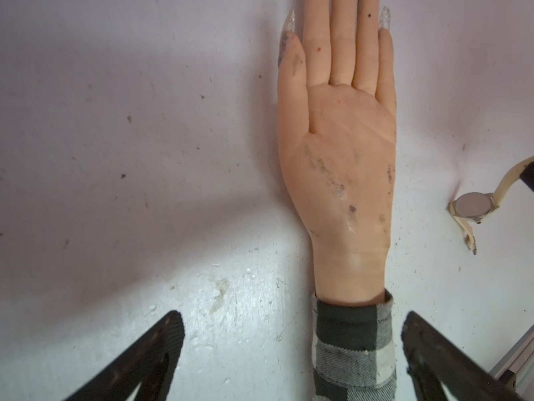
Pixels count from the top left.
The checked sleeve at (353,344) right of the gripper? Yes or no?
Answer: Yes.
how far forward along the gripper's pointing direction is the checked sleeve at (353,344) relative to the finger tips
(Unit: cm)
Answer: Around 2.2 cm forward.
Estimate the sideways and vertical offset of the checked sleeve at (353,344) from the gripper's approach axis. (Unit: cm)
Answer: Move the gripper 4.0 cm right and 4.9 cm down.
